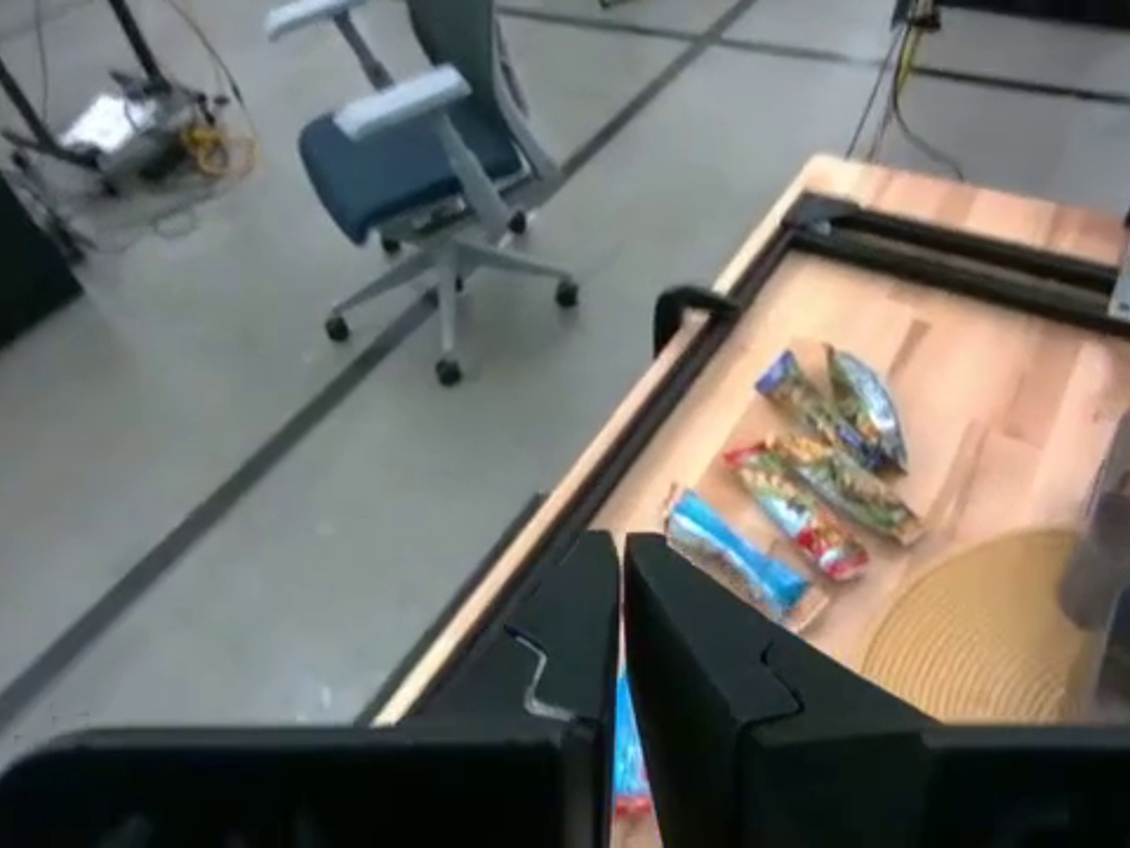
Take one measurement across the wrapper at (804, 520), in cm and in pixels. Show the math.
Actual size ≈ 12.9 cm
Edge pixels: (741, 451), (855, 576)
Size in the image = sqrt((855 - 741)^2 + (576 - 451)^2) = 169 px
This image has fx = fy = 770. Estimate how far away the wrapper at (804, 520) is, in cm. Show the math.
Distance = focal length * actual size / size in the image = 770 * 12.9 / 169 = 58.8 cm
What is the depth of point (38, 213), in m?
2.484
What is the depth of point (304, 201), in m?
2.571
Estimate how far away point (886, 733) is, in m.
0.039
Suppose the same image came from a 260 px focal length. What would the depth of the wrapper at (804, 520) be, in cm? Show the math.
Distance = focal length * actual size / size in the image = 260 * 12.9 / 169 = 19.8 cm
